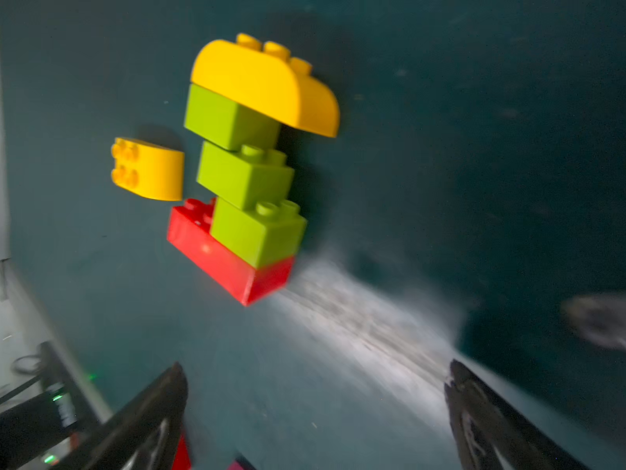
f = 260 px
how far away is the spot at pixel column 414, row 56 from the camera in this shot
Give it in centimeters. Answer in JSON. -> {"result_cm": 10.0}
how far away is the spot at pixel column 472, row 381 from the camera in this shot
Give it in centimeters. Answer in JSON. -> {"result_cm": 8.6}
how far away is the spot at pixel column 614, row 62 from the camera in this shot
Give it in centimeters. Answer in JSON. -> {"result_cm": 7.5}
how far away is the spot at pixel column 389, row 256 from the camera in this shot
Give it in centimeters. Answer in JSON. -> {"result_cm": 11.4}
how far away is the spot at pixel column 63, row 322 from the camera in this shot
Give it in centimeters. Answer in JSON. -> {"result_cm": 34.5}
